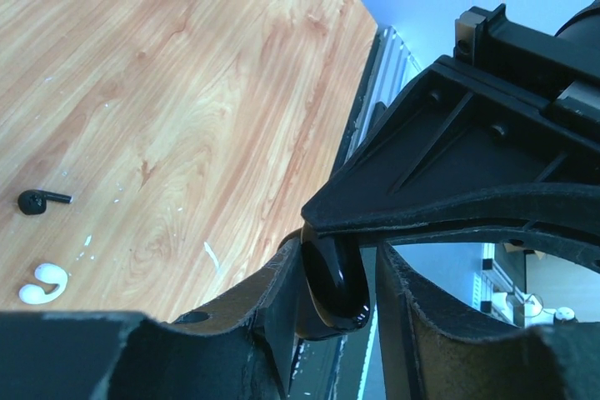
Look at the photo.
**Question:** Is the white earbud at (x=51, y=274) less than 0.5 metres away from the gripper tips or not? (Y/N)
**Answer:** Y.

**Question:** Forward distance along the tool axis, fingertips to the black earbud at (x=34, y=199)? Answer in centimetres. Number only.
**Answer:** 7.9

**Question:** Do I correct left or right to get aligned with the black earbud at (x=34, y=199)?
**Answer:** left

